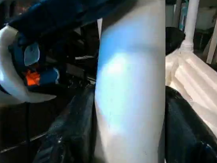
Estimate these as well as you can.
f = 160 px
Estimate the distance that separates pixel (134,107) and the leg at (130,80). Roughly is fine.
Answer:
14 mm
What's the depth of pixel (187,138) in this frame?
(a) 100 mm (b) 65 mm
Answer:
b
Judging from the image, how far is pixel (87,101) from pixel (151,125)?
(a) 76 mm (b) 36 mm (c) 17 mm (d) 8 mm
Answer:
b
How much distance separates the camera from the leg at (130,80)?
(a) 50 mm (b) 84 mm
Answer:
b
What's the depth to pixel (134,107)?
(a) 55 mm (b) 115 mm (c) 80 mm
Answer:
c
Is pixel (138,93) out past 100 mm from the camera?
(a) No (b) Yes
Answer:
a
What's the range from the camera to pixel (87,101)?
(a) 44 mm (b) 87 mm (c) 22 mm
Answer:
b
